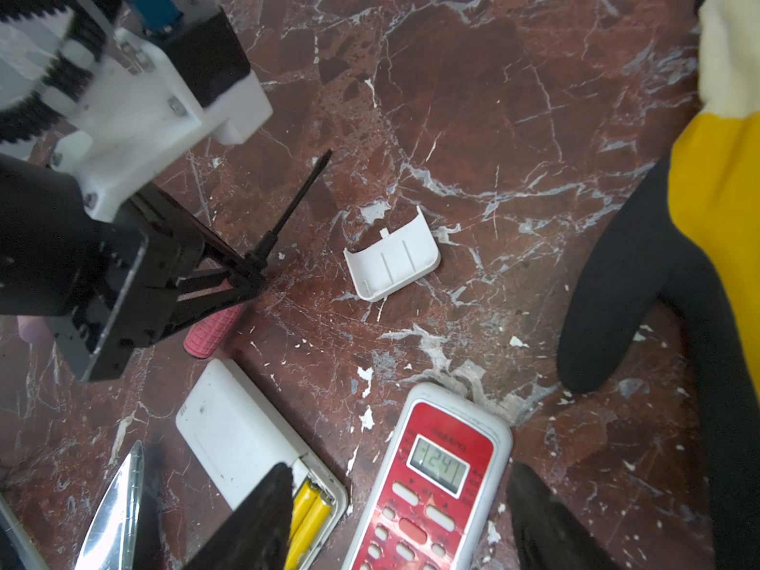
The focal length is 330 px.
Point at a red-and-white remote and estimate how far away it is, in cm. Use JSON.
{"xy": [426, 482], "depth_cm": 15.8}
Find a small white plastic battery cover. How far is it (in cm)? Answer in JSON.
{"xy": [392, 261], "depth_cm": 20.5}
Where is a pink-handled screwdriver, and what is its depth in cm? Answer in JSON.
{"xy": [210, 331], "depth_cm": 22.4}
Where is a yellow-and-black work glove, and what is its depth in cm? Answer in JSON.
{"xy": [748, 251], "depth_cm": 12.0}
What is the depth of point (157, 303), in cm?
14.1
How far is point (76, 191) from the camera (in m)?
0.133
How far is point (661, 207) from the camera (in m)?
0.141
